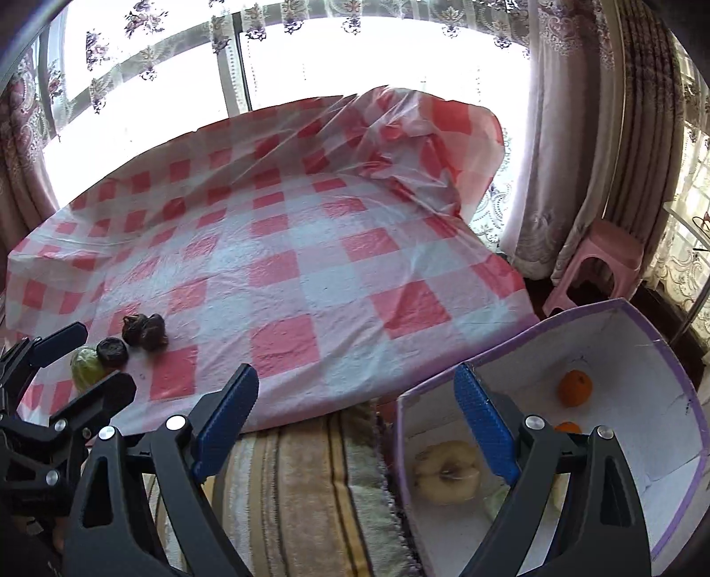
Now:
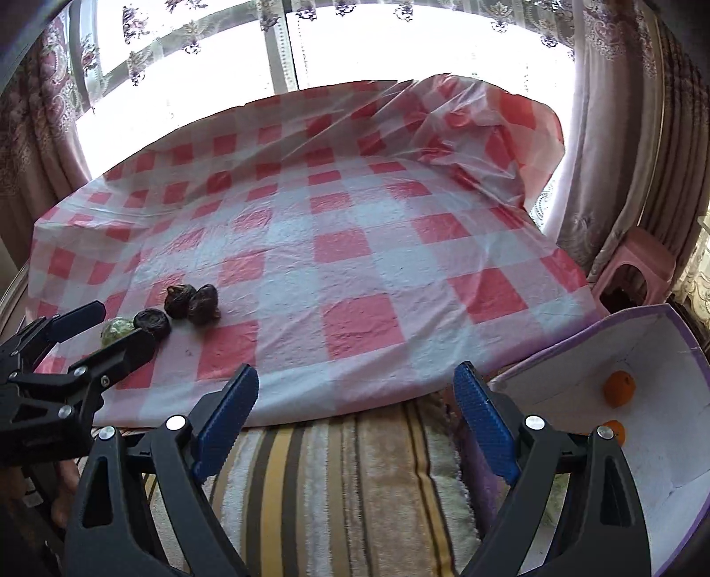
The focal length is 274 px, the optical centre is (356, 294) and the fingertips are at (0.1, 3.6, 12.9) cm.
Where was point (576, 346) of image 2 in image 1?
[511, 352]
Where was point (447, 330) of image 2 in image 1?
[363, 347]
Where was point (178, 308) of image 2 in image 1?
[132, 336]
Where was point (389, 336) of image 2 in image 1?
[307, 355]
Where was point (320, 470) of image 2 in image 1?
[243, 477]
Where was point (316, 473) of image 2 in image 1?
[240, 479]
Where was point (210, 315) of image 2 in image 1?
[158, 342]
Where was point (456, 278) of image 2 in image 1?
[378, 295]
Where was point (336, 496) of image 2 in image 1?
[256, 500]
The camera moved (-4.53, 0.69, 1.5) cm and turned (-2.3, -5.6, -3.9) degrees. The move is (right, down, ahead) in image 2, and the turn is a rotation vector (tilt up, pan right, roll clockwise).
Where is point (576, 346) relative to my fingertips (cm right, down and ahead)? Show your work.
Match in image 1: (511, 352)
Lens distortion: too large to triangulate
Depth by eye ~ 17.5 cm
Right of the camera ~ 18.8 cm
Down from the camera ~ 4.5 cm
From the fingertips = (right, down, depth) - fingertips = (18.8, 4.5, 17.5) - (0.1, 3.6, 12.9) = (18.7, 0.9, 4.6) cm
Is that point where the fingertips would close? no
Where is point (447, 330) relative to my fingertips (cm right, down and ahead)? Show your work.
Match in image 1: (363, 347)
Lens distortion: too large to triangulate
Depth by eye ~ 19.8 cm
Right of the camera ~ 6.9 cm
Down from the camera ~ 2.7 cm
From the fingertips = (right, down, depth) - fingertips = (6.9, 2.7, 19.8) - (0.1, 3.6, 12.9) = (6.8, -0.9, 6.9) cm
Is that point where the fingertips would close? no
